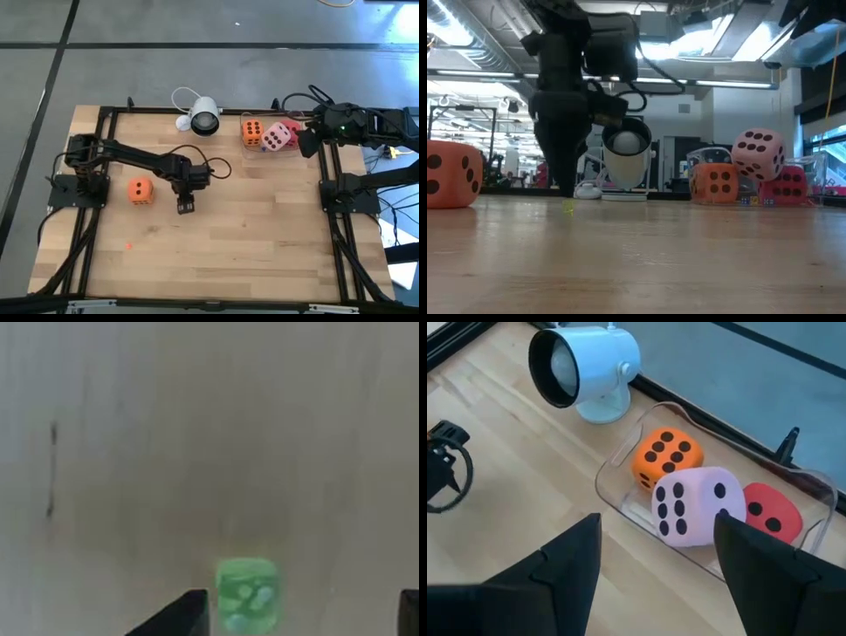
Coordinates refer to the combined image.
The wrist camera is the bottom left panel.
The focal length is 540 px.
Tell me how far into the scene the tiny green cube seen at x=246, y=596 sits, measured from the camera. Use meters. 0.124m.
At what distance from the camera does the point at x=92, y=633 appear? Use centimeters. 12.5cm.
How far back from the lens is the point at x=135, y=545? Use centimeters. 12.2cm.
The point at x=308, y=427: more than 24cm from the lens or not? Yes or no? No.
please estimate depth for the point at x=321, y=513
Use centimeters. 12.4cm.
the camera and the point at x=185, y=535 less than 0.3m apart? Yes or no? Yes.
